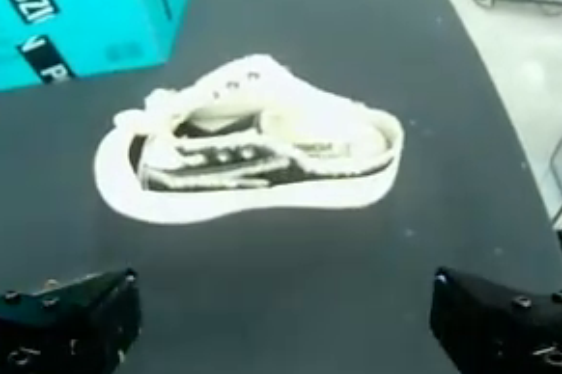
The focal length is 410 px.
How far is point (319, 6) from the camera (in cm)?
52.1
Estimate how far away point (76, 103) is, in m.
0.45
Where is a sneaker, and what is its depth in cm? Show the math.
Pixel: (253, 137)
Opposite edges: (240, 61), (254, 209)
Span in pixels = √((254 - 240)² + (209 - 61)²) = 149 px
True span ≈ 12.3 cm
Distance from the camera = focal length × true span / span in pixels = 410 × 12.3 / 149 = 33.8 cm
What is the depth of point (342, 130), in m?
0.34
